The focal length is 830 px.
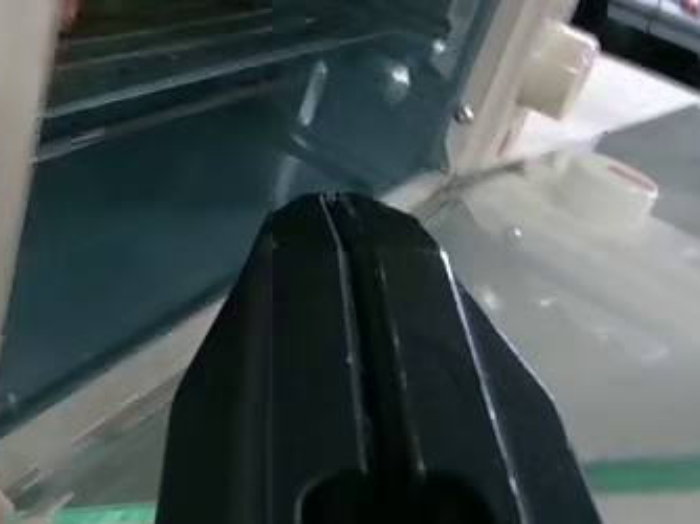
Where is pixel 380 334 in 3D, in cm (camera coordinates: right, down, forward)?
(0.2, 0.6, 7.0)

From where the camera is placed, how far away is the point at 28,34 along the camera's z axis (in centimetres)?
9.6

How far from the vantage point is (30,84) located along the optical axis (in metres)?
0.100

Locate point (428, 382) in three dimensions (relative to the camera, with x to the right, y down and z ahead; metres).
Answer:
(0.006, 0.009, 0.067)

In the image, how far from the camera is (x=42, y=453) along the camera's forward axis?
0.173 m

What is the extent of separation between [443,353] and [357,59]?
1.157 feet

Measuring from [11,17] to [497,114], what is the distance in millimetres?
317

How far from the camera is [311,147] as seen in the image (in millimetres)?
406

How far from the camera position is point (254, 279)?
3.16 inches

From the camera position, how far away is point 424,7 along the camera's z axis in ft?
1.271

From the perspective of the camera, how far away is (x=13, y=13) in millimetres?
93

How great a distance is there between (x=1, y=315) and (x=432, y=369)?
0.264ft

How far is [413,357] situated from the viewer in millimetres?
68

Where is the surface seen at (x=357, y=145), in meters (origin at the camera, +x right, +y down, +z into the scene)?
(0.003, -0.058, 0.407)

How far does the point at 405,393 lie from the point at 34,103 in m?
0.065

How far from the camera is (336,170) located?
1.291ft
